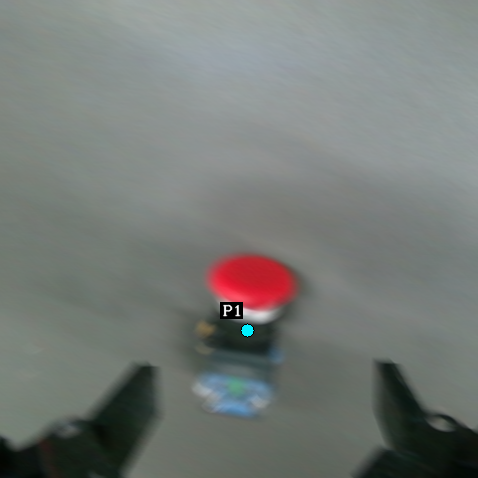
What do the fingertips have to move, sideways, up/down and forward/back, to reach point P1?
Left 11 mm, up 20 mm and forward 19 mm
